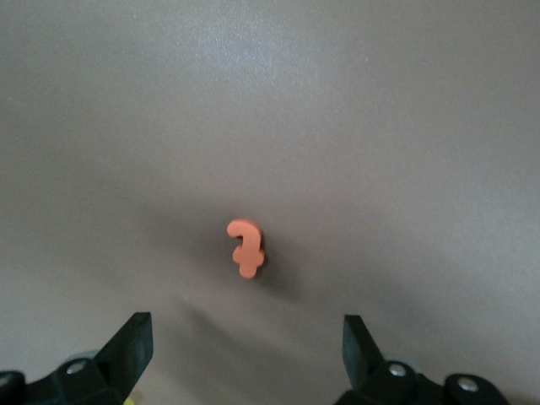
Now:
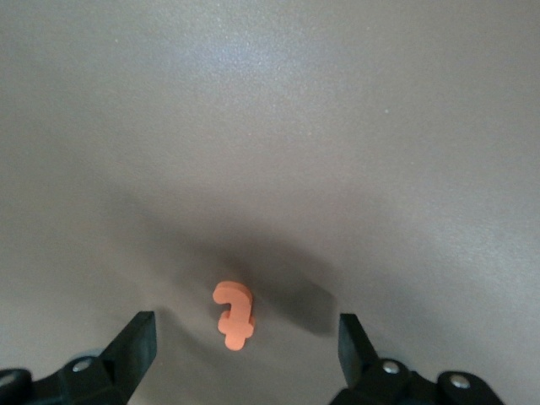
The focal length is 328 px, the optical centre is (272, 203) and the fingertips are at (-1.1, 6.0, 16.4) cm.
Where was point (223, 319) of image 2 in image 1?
[236, 250]
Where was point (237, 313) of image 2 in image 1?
[249, 244]
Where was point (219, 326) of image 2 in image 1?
[234, 258]
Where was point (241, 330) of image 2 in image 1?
[253, 259]
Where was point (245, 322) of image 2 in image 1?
[255, 252]
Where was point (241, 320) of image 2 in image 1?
[252, 250]
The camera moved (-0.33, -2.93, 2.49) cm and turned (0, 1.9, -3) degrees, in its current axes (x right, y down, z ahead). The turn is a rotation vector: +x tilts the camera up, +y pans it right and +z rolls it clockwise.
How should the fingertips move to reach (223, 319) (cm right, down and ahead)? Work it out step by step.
Same point in image 1: (236, 250)
Lens distortion: small
Without the rotation = (236, 250) rotated by (0, -1.9, 3) degrees = (223, 248)
Parallax in y = 248 - 319 = -71 px
Pixels from centre = 248 - 203 = 45 px
Depth = (focal length · move down - pixels from centre · move ahead) / parallax = (328 · (-2.93) - 45 · 2.49) / (-71) = (-961.04 - 112.05) / (-71) = -1073.09 / (-71) = 15.1 cm
Right of the camera = (x - centre x) · depth / focal length = (223 - 272) · 15.1 / 328 = -2.3 cm
Down from the camera = (y - centre y) · depth / focal length = (319 - 203) · 15.1 / 328 = 5.3 cm
From the fingertips = (right, down, depth) - fingertips = (-2.3, 5.3, 15.1) - (-1.1, 6.0, 16.4) = (-1.2, -0.7, -1.3) cm
Between the fingers? yes
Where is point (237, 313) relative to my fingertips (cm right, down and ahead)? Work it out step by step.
Same point in image 1: (249, 244)
Lens distortion: small
Without the rotation = (249, 244) rotated by (0, -1.9, 3) degrees = (236, 243)
Parallax in y = 243 - 313 = -70 px
Pixels from centre = 243 - 203 = 40 px
Depth = (focal length · move down - pixels from centre · move ahead) / parallax = (328 · (-2.93) - 40 · 2.49) / (-70) = (-961.04 - 99.6) / (-70) = -1060.64 / (-70) = 15.2 cm
Right of the camera = (x - centre x) · depth / focal length = (237 - 272) · 15.2 / 328 = -1.6 cm
Down from the camera = (y - centre y) · depth / focal length = (313 - 203) · 15.2 / 328 = 5.1 cm
From the fingertips = (right, down, depth) - fingertips = (-1.6, 5.1, 15.2) - (-1.1, 6.0, 16.4) = (-0.5, -0.9, -1.2) cm
Between the fingers? maybe
